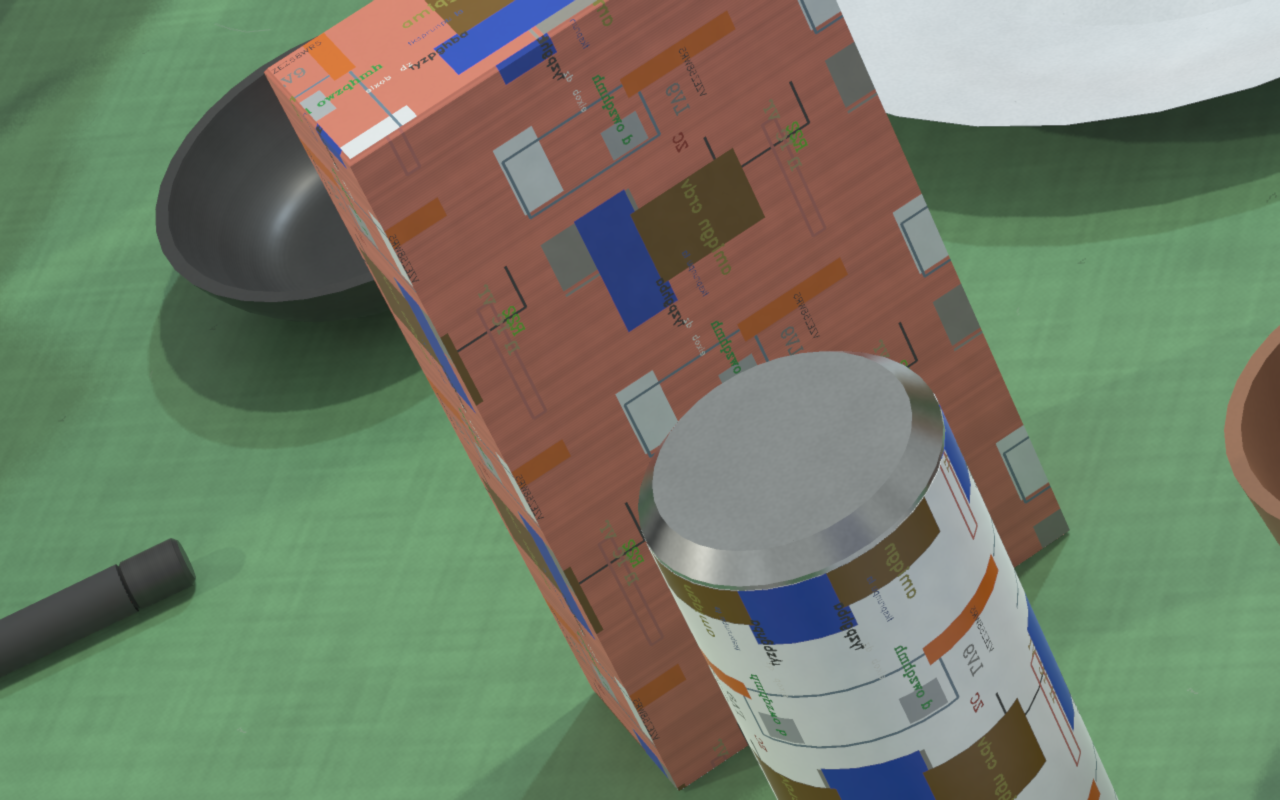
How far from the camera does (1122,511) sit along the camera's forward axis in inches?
43.00

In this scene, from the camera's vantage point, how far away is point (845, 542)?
0.915m

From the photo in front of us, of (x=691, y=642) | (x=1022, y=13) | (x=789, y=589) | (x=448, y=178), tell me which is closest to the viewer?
(x=789, y=589)

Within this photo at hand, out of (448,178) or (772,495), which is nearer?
(772,495)

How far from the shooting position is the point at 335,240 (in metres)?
1.234

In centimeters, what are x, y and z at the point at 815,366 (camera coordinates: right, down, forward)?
(2.9, -0.6, 94.4)

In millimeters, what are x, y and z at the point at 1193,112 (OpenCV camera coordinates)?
(113, -59, 1169)

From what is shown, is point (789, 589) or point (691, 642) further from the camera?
point (691, 642)

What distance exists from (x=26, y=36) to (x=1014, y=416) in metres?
0.354

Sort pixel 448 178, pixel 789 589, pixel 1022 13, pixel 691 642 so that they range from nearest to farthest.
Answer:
pixel 789 589
pixel 448 178
pixel 691 642
pixel 1022 13

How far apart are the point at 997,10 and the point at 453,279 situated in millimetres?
245

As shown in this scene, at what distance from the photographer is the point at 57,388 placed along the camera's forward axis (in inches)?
48.78

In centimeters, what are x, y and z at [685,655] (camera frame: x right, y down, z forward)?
(0.8, 4.8, 106.4)

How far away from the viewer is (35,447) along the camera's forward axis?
1.227 metres

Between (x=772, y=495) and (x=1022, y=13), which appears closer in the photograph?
(x=772, y=495)

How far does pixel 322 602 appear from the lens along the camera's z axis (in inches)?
45.55

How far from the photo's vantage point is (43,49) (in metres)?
1.333

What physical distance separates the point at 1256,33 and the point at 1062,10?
2.14 inches

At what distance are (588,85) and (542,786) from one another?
16.6 cm

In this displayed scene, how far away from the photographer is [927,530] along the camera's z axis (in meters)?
0.922

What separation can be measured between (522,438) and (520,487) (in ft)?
0.034

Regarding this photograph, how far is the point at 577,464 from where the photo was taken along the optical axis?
1.030 m

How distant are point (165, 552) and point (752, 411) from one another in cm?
25.7
